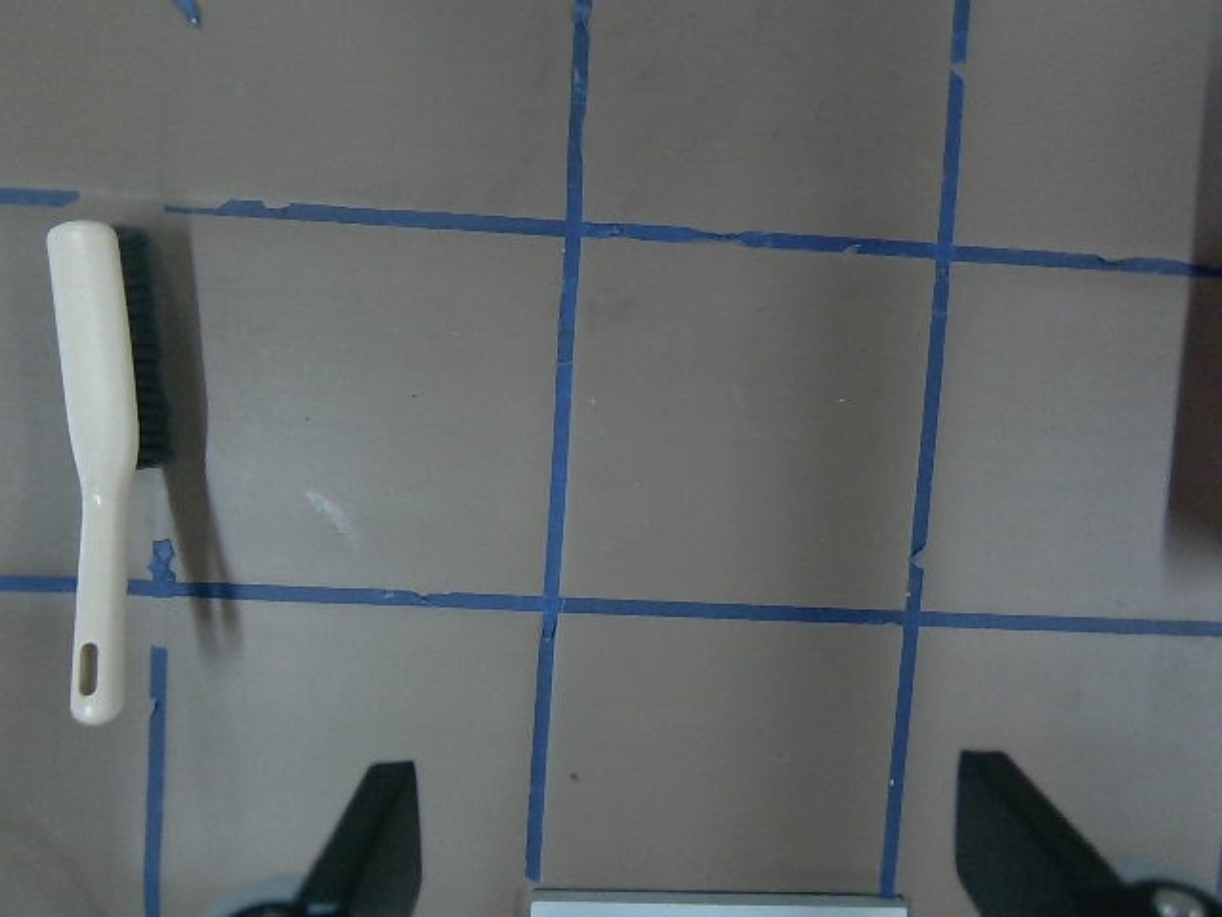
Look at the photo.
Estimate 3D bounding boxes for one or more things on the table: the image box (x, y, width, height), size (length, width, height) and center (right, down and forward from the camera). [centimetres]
white brush: [48, 222, 120, 502], [25.5, 4.9, 8.1], [-26.6, 0.2, 48.0] cm

